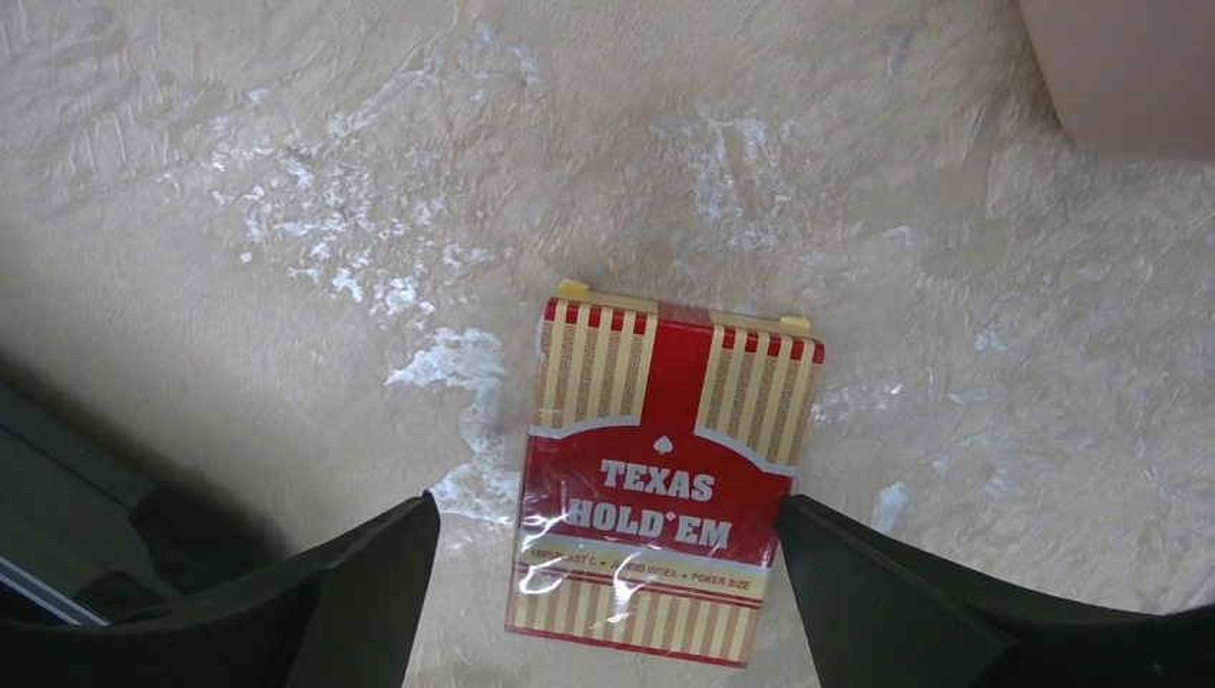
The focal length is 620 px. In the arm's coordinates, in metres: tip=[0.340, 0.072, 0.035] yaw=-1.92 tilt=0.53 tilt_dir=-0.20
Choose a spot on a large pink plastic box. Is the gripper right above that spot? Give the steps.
Large pink plastic box: pixel (1132, 72)
Going straight down, the gripper lands at: (610, 493)
Error right in the image ≈ 0.095 m
Error up in the image ≈ 0.091 m
Image right, in the arm's axes = (cos(yaw), sin(yaw)) = (cos(-1.92), sin(-1.92)) = (-0.342, -0.940)
Image up, in the arm's axes = (-sin(yaw), cos(yaw)) = (0.940, -0.342)
Move = error right × image right + error up × image up = 0.095 × (-0.342, -0.940) + 0.091 × (0.940, -0.342) = (0.053, -0.120) m
Target = tip + move = (0.340, 0.072) + (0.053, -0.120) = (0.393, -0.048) m
Length of the move = √(0.053² + (-0.120)²) = 0.131 m
Lined up (within 0.02 m)? 0.131 ≥ 0.02, so no
